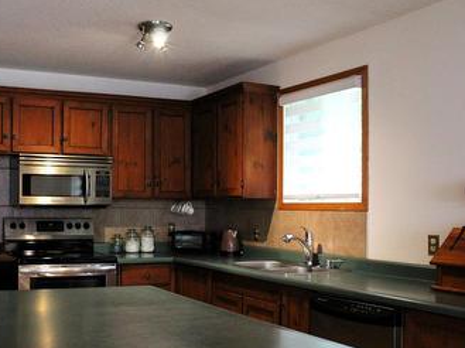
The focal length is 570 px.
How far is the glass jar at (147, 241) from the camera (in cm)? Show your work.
Opposite edges: (147, 225), (147, 253)
Real size ≈ 23.7 cm
Apparent size = 253 − 225 = 28 px
Depth = focal length × real size ÷ apparent size = 570 × 23.7 ÷ 28 = 482.5 cm
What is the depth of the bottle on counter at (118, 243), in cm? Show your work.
Opposite edges: (117, 233), (117, 254)
Real size ≈ 17.8 cm
Apparent size = 254 − 233 = 21 px
Depth = focal length × real size ÷ apparent size = 570 × 17.8 ÷ 21 = 483.1 cm
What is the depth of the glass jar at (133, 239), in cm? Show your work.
Opposite edges: (132, 228), (132, 253)
Real size ≈ 21.6 cm
Apparent size = 253 − 228 = 25 px
Depth = focal length × real size ÷ apparent size = 570 × 21.6 ÷ 25 = 492.5 cm
